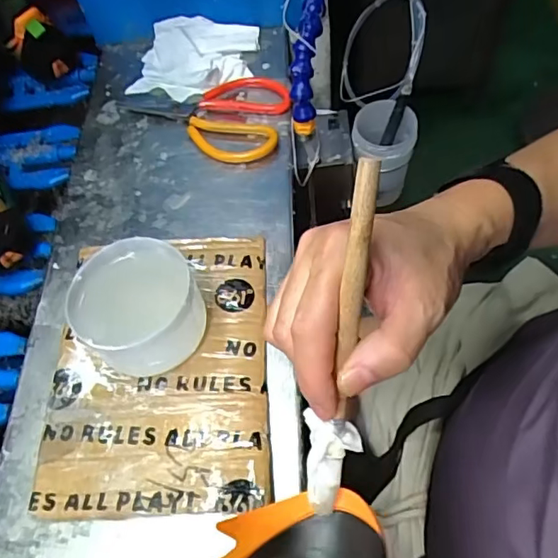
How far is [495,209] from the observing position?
304 millimetres

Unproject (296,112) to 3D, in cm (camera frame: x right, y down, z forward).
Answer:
(1.9, -17.8, 56.5)

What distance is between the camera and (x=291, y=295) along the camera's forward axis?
266mm

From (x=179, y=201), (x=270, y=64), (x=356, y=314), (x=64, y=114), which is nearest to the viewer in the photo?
(x=356, y=314)

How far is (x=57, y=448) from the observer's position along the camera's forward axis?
0.414 metres

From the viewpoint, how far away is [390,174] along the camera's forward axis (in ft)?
2.145

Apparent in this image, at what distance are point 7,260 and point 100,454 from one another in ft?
0.783

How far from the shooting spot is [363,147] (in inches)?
24.81

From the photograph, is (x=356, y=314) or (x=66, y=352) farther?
(x=66, y=352)

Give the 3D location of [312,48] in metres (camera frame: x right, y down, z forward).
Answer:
(0.034, -0.235, 0.536)

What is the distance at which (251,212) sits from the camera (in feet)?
1.735

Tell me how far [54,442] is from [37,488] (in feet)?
0.113

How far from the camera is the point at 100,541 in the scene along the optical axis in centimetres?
38.6

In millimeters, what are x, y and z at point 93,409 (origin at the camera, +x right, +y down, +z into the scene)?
(-148, 104, 425)

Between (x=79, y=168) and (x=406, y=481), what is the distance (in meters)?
0.467

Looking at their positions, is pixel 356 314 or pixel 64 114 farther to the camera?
pixel 64 114

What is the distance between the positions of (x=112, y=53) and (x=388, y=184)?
0.408 m

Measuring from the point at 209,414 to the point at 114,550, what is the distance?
0.370ft

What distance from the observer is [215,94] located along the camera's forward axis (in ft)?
2.014

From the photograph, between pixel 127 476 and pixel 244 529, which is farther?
pixel 127 476

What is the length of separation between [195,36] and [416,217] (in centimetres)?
49.5

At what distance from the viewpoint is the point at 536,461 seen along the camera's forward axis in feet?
0.953

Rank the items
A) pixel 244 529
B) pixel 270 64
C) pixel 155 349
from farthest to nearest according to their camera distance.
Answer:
pixel 270 64 > pixel 155 349 > pixel 244 529
